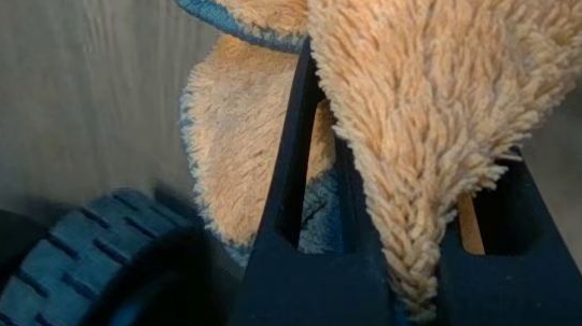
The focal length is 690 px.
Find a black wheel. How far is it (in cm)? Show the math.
Pixel: (116, 239)
Edges: (40, 242), (110, 312)
Size in pixels = √((110 − 40)² + (312 − 242)²) = 99 px
Real size ≈ 5.7 cm
Distance from the camera = focal length × real size / size in pixels = 690 × 5.7 / 99 = 39.7 cm
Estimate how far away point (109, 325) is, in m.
0.38
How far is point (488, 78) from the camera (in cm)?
8.4
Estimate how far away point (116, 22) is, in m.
0.39
